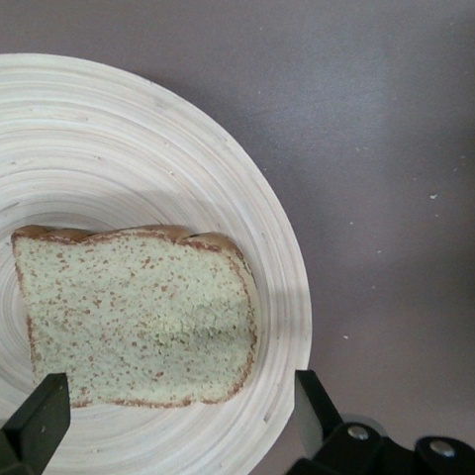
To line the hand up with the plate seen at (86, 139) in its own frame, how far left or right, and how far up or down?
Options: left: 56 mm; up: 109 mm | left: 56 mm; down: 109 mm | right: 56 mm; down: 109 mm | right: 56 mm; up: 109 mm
left: 56 mm; up: 109 mm
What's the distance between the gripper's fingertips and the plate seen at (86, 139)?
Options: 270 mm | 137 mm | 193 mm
137 mm
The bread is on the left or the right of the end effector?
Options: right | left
left
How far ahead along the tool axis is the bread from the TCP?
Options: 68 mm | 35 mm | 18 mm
68 mm
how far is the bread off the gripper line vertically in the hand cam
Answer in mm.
Up: 2 mm.
